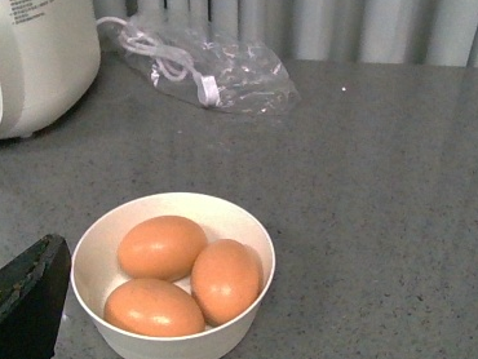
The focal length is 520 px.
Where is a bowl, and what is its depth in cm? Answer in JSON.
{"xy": [94, 269], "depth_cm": 31.8}
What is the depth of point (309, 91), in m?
0.622
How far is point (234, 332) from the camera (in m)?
0.283
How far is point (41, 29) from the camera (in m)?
0.451
